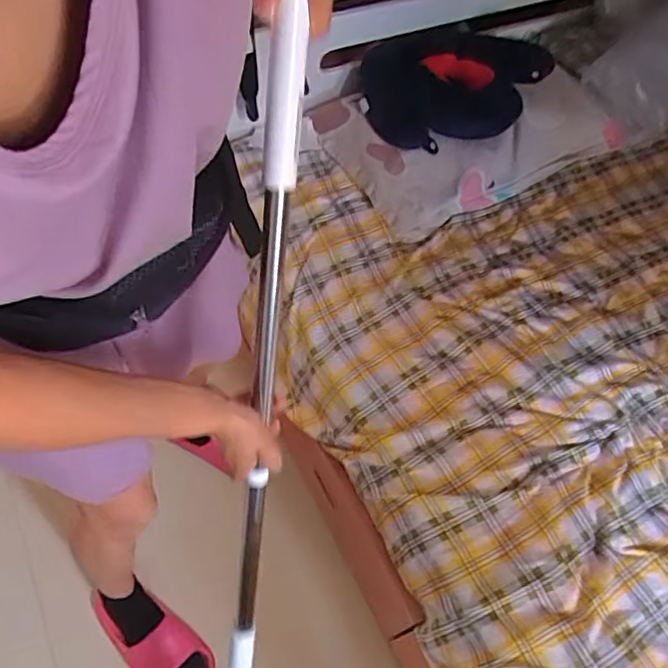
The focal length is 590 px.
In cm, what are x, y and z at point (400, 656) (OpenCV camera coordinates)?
(11.8, 57.5, 105.3)

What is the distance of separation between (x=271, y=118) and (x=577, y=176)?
937mm

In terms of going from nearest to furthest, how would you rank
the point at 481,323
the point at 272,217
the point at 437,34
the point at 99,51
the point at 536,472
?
1. the point at 99,51
2. the point at 272,217
3. the point at 536,472
4. the point at 481,323
5. the point at 437,34

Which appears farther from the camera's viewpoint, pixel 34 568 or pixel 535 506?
pixel 34 568

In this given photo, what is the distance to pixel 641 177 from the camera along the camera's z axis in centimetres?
122.3

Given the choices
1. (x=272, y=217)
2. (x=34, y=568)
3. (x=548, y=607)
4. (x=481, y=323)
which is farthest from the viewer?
(x=34, y=568)

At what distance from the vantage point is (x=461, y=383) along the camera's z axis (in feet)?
3.093

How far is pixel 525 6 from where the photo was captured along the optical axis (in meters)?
1.334

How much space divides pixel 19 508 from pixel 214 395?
841mm

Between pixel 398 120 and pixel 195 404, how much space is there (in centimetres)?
83.6

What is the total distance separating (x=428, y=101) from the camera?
3.798 feet

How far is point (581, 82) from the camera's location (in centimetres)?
125.0

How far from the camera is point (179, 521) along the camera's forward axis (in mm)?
1106

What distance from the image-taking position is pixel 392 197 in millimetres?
1097

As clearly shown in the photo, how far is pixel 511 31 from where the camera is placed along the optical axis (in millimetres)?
1320

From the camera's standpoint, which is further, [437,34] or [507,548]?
[437,34]

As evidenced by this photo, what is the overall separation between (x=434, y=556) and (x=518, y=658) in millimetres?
158

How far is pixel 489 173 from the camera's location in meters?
1.170

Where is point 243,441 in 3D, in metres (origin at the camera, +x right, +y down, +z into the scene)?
(-0.085, 0.101, 0.558)

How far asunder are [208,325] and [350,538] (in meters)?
0.537

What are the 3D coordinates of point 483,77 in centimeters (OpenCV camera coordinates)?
(29.3, -50.5, 116.1)

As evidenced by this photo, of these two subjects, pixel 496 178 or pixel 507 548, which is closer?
pixel 507 548

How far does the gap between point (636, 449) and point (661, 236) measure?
45.5 cm
